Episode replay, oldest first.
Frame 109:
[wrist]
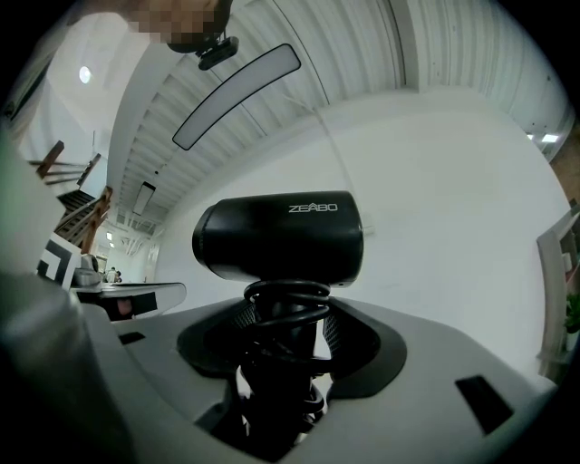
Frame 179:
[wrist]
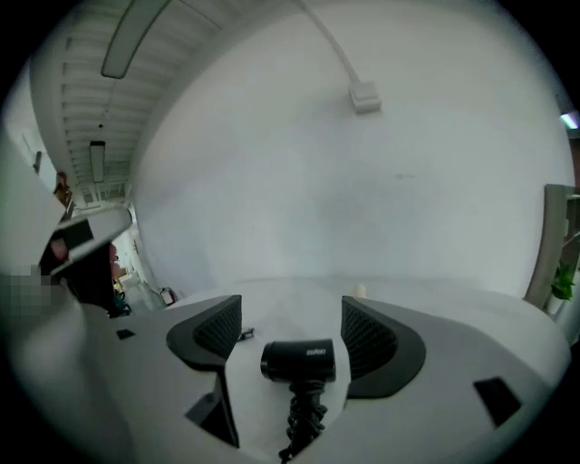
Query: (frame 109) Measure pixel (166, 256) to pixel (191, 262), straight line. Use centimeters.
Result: 101.9cm
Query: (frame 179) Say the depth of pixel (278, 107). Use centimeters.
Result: 40.0cm
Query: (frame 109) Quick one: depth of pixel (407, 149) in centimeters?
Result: 54.4cm
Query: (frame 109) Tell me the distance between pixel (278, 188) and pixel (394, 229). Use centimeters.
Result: 70.0cm
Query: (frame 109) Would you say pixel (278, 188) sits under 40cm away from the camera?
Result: Nope
